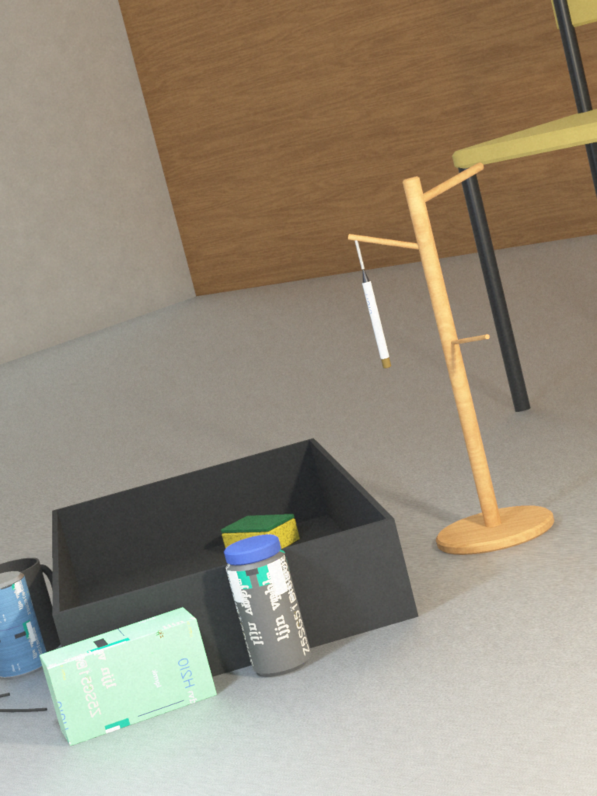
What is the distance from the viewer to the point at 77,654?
5.940 ft

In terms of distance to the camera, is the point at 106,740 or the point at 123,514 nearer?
the point at 106,740

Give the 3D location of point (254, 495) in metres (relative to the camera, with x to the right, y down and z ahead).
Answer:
(-0.065, 0.145, 2.500)

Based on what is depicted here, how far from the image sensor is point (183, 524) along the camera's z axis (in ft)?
8.169

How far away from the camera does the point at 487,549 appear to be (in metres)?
2.121

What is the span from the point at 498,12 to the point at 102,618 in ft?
12.277

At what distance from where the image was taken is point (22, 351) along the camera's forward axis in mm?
5964

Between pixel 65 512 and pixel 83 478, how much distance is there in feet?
2.879

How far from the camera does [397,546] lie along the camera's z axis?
6.319ft

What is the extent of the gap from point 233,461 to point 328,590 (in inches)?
23.46

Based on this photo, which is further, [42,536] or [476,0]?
[476,0]

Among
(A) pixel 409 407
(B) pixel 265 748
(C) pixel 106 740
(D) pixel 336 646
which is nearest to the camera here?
(B) pixel 265 748

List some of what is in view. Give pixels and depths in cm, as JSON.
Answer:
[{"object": "sponge", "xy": [263, 526], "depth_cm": 237.9}, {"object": "marker", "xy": [375, 321], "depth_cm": 216.5}]

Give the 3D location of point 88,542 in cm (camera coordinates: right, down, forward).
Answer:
(-30.9, 21.3, 247.3)

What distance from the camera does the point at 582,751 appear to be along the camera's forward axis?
1460 mm

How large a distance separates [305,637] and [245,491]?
25.33 inches

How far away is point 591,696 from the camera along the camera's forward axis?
1577 mm

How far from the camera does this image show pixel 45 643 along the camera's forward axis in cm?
217.7
